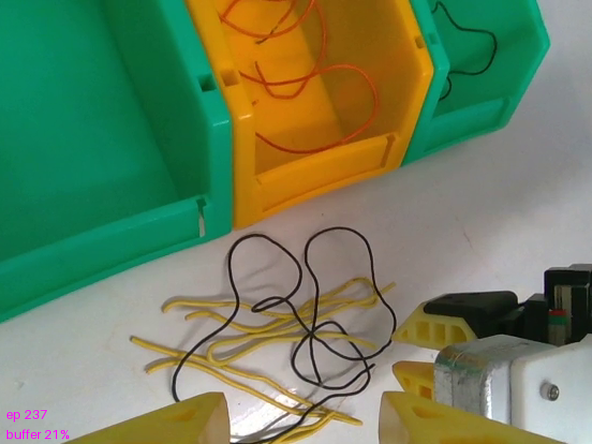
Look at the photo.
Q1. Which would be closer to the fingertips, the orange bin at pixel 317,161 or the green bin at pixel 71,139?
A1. The orange bin.

